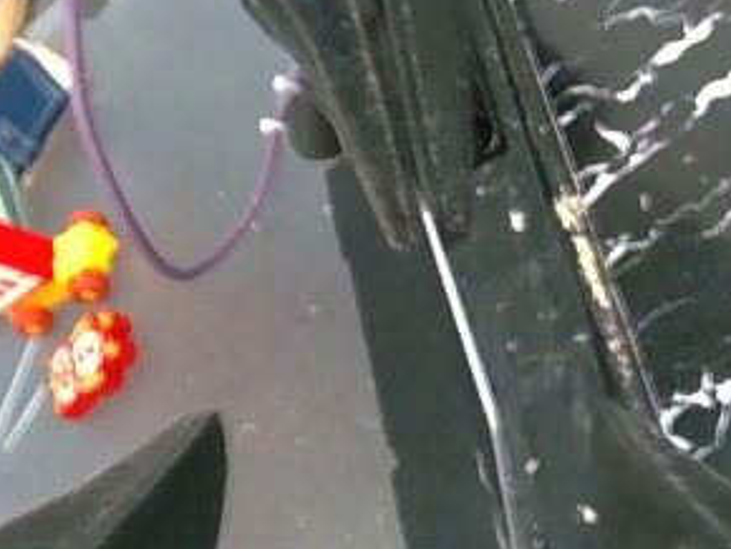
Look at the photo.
measured depth of the surface at (457, 358)	0.48 meters.
the surface at (11, 409) depth (from camera)	0.73 meters.
camera range to the surface at (686, 230)	0.42 meters.
the surface at (477, 333) range from camera	0.48 meters.
